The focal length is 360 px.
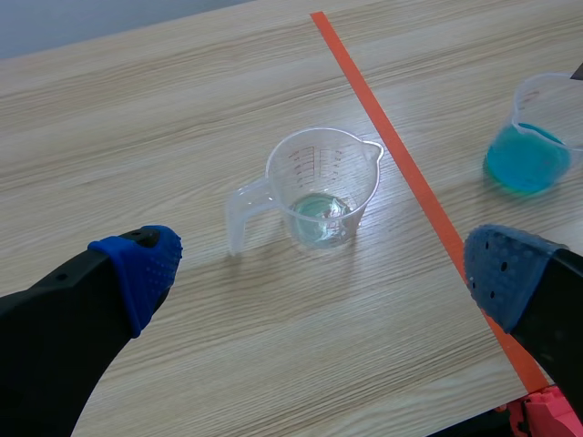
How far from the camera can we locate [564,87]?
0.340 m

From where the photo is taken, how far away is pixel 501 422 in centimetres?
28.6

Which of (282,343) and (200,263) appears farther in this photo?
(200,263)

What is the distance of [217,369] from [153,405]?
0.060 meters

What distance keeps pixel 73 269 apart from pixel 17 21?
82.7cm

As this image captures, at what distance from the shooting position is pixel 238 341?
1.054ft

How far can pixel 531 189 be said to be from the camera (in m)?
0.366

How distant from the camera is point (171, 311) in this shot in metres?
0.335

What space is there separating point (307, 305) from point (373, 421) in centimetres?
10.9

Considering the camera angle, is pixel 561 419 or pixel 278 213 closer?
pixel 561 419

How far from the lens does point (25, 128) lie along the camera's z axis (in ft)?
1.451

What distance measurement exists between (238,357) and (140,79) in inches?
15.05

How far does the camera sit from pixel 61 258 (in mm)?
363

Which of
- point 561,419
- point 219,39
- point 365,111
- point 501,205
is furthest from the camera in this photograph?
point 219,39

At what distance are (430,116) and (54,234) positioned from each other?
17.46 inches

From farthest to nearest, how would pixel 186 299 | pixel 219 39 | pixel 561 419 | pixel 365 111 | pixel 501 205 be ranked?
pixel 219 39 → pixel 365 111 → pixel 501 205 → pixel 186 299 → pixel 561 419

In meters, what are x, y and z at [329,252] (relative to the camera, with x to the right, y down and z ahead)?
(0.034, 0.027, 0.354)

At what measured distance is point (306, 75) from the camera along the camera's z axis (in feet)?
1.530

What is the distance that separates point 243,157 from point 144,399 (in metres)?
0.260

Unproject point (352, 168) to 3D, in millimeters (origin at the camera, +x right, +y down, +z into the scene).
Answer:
(53, -52, 332)

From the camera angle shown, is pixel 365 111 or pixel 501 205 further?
pixel 365 111

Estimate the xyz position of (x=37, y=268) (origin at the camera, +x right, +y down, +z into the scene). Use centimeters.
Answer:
(-26.1, 4.3, 36.0)

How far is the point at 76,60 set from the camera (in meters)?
0.495
